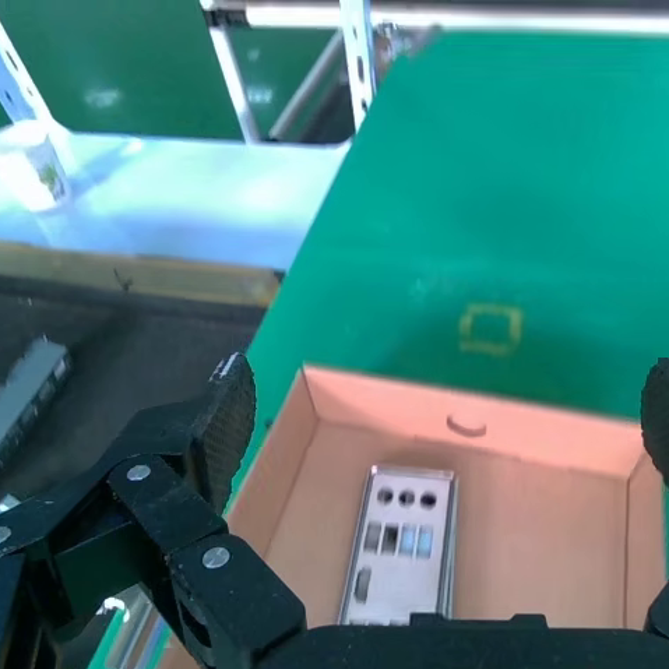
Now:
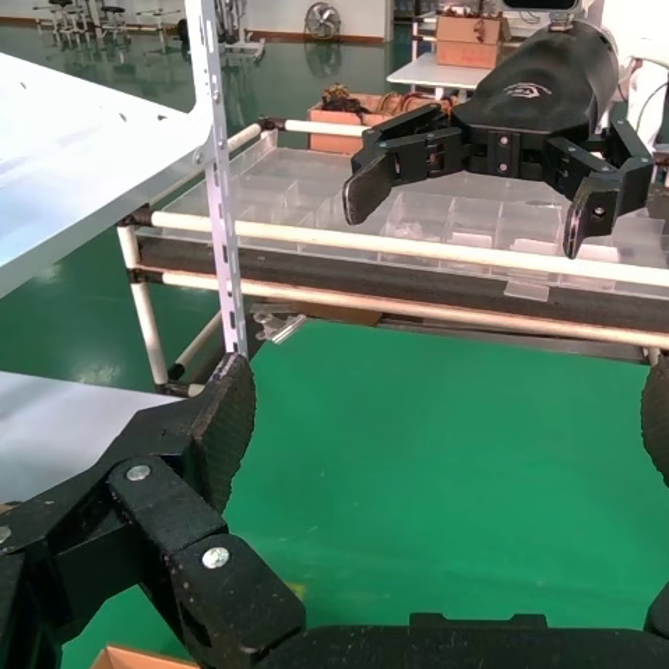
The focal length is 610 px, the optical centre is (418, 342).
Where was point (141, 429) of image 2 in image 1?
on the gripper
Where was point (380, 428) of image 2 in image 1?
[570, 135]
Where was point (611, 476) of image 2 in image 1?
out of view
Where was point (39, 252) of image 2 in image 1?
out of view
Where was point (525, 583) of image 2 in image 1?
out of view
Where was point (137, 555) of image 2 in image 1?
on the gripper
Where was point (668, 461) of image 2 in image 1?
on the gripper
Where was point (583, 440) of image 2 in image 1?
out of view
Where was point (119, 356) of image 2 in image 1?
hidden
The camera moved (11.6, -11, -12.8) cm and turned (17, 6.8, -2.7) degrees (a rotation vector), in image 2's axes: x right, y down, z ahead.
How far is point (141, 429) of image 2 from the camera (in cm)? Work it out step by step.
Same point in image 1: it moves with the camera, so can't triangulate
Depth ≈ 12.1 cm
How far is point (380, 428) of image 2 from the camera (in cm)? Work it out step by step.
Same point in image 1: (570, 135)
Lens distortion: small
Corrected for the turn = (570, 135) rotated by (-17, -6.8, 2.7) degrees = (494, 331)
Parallax in x = 494 - 380 = 114 px
Pixels from centre = 494 - 418 = 76 px
Depth = (focal length * move right - pixels from centre * move ahead) / parallax = (610 * 11.6 - 76 * (-12.8)) / 114 = (7076 - (-972.8)) / 114 = 8048.8 / 114 = 70.6 cm
